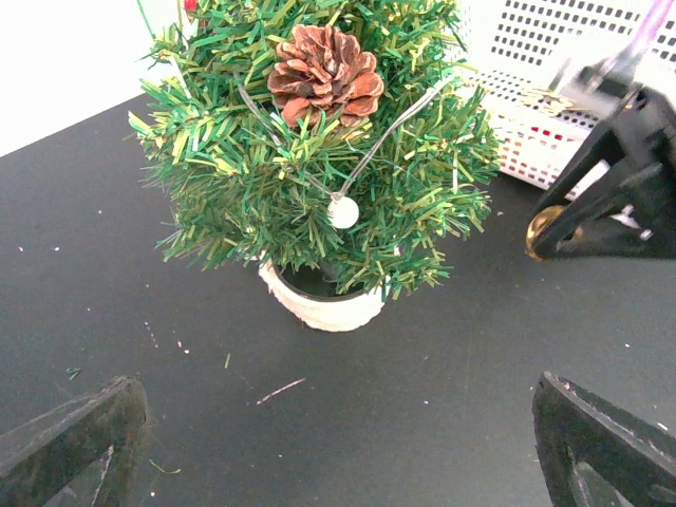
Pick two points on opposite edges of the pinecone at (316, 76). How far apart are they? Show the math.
Physical span ≈ 4.3 cm
Edge pixels: (269, 76), (379, 76)
Apparent span = 379 − 269 = 110 px
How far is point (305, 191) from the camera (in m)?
0.196
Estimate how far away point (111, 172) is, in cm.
49.7
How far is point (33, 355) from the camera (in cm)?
36.6
